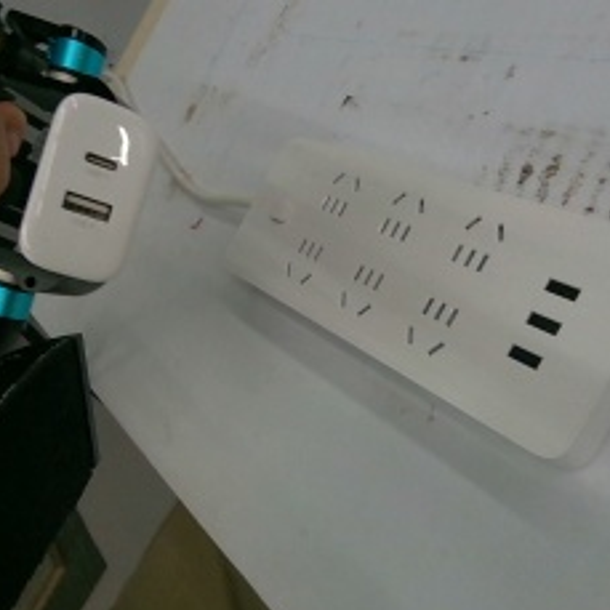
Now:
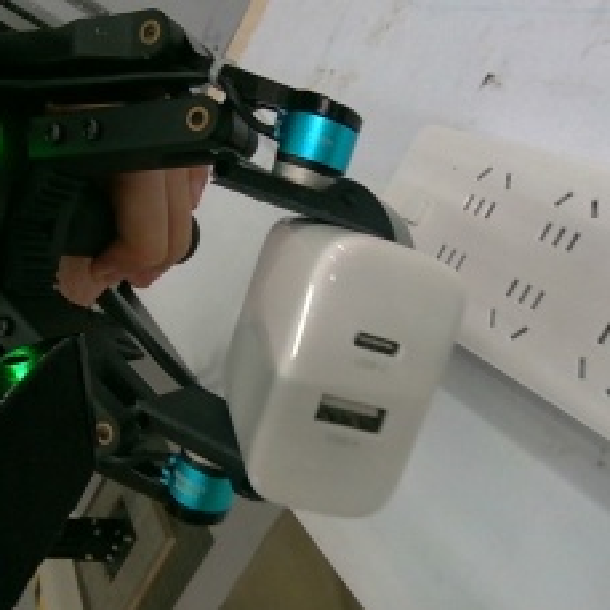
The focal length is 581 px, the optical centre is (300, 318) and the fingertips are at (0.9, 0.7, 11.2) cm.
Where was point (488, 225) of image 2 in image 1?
[341, 221]
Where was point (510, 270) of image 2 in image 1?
[357, 258]
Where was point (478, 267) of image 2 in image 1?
[332, 256]
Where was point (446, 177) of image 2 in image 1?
[308, 181]
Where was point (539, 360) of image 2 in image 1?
[379, 332]
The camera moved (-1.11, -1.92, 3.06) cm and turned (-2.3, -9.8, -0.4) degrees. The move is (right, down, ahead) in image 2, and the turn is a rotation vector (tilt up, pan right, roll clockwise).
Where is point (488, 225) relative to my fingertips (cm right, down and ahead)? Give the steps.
Same point in image 1: (341, 221)
Lens distortion: small
Corrected for the turn = (341, 221) rotated by (2.3, 9.8, 0.4) degrees = (445, 194)
Disparity in x = 445 - 488 = -43 px
Pixels from centre = 445 - 300 = 145 px
Depth = (focal length · move right - pixels from centre · move ahead) / disparity = (581 · (-1.11) - 145 · 3.06) / (-43) = (-644.91 - 443.7) / (-43) = -1088.61 / (-43) = 25.3 cm
Right of the camera = (x - centre x) · depth / focal length = (488 - 300) · 25.3 / 581 = 8.2 cm
Down from the camera = (y - centre y) · depth / focal length = (225 - 318) · 25.3 / 581 = -4.0 cm
From the fingertips = (right, down, depth) - fingertips = (8.2, -4.0, 25.3) - (0.9, 0.7, 11.2) = (7.3, -4.7, 14.1) cm
Would closing now pinch that exact spot? no
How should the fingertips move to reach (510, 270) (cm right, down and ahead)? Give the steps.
Same point in image 1: (357, 258)
Lens distortion: small
Corrected for the turn = (357, 258) rotated by (2.3, 9.8, 0.4) degrees = (461, 233)
Disparity in x = 461 - 510 = -49 px
Pixels from centre = 461 - 300 = 161 px
Depth = (focal length · move right - pixels from centre · move ahead) / disparity = (581 · (-1.11) - 161 · 3.06) / (-49) = (-644.91 - 492.66) / (-49) = -1137.57 / (-49) = 23.2 cm
Right of the camera = (x - centre x) · depth / focal length = (510 - 300) · 23.2 / 581 = 8.4 cm
Down from the camera = (y - centre y) · depth / focal length = (270 - 318) · 23.2 / 581 = -1.9 cm
From the fingertips = (right, down, depth) - fingertips = (8.4, -1.9, 23.2) - (0.9, 0.7, 11.2) = (7.5, -2.6, 12.0) cm
Would closing now pinch that exact spot? no
